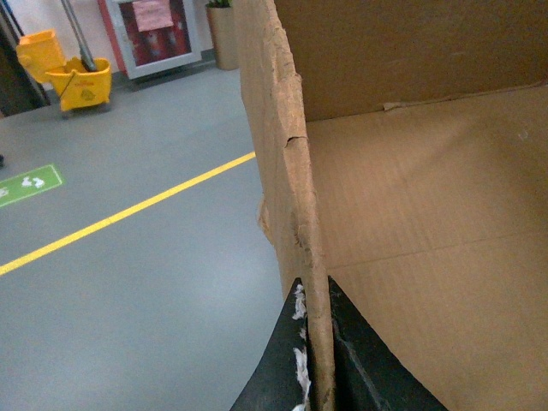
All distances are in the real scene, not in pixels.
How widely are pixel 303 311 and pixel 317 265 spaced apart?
1.1cm

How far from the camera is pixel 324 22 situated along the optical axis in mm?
241

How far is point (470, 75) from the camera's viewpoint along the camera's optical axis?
32.5 centimetres

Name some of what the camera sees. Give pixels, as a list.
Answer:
- green floor marking [26, 183]
- yellow mop bucket [78, 77]

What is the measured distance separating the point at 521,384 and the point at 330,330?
9.23 inches

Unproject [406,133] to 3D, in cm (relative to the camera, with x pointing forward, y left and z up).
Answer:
(33.4, -12.0, 7.8)

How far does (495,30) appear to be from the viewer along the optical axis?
0.279m

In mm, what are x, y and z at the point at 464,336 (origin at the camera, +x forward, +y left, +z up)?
(247, -131, -89)

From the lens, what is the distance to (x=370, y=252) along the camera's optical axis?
27.9cm

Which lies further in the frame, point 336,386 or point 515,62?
point 515,62

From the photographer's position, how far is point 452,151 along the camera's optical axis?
12.79 inches

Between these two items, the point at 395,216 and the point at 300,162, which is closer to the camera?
the point at 300,162

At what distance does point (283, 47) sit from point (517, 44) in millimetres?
292

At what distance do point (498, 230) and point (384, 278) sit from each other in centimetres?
11.0

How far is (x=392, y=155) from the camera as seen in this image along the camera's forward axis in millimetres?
324

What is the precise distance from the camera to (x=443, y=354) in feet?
0.793

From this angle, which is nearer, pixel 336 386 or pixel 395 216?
pixel 336 386

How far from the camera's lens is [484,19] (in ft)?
0.875
